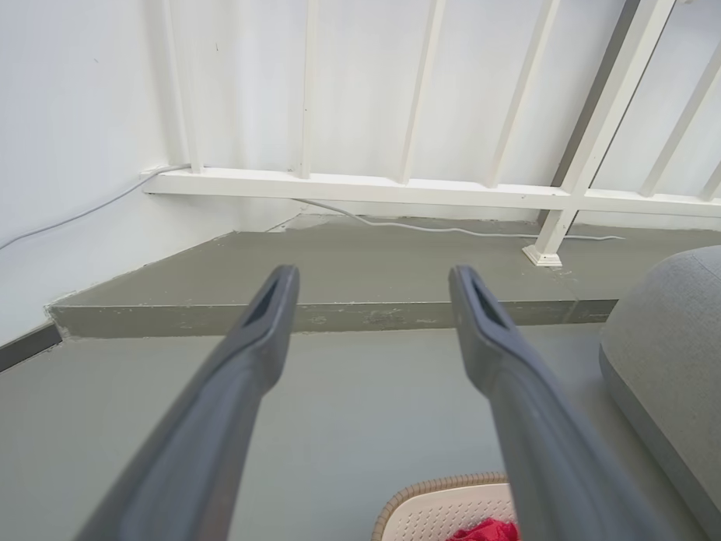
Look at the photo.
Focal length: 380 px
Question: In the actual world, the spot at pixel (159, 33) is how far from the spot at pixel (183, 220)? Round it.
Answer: 13 inches.

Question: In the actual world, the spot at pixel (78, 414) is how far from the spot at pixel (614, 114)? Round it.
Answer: 41 inches.

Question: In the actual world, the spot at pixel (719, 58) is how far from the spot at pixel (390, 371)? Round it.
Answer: 34 inches.

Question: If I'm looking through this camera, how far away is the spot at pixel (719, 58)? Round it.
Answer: 26 inches.

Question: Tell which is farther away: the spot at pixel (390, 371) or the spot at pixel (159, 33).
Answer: The spot at pixel (390, 371).

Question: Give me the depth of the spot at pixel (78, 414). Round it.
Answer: 22 inches.

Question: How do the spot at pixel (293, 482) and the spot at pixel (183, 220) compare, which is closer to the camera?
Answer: The spot at pixel (293, 482).

